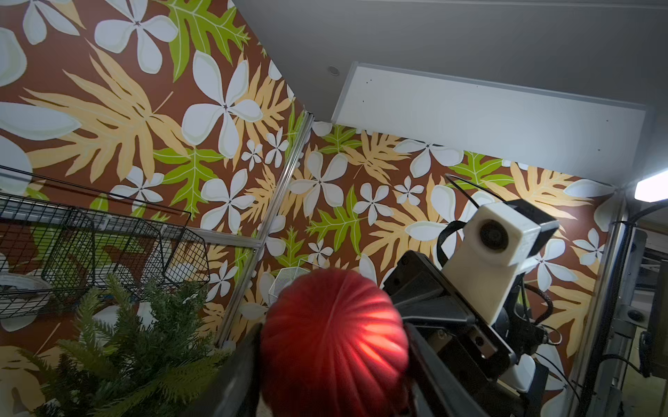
Say which is nearer to the lens: point column 492, row 234 or point column 454, row 373. Tell me briefly.
Answer: Point column 454, row 373 is nearer.
Checking: how far is point column 201, row 169 from my camera right now? Tell me briefly.
Answer: Somewhere near 64.2 cm.
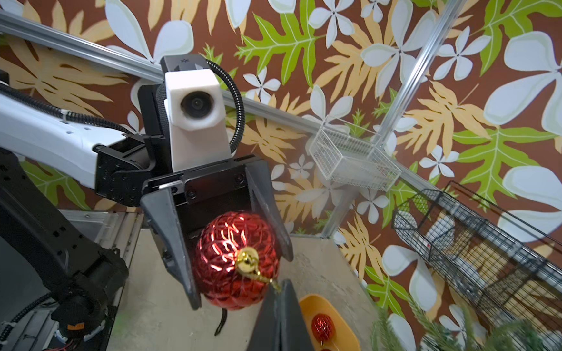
Checking: how far is point column 384, row 6 from my camera right now? Tell me briefly.
Answer: Somewhere near 60.2 cm.
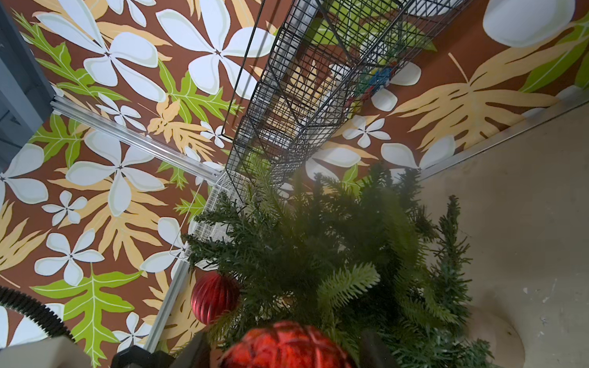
Checking: how far is point column 314, row 347 from my camera right now? Tell me briefly.
Answer: Somewhere near 7.6 cm.
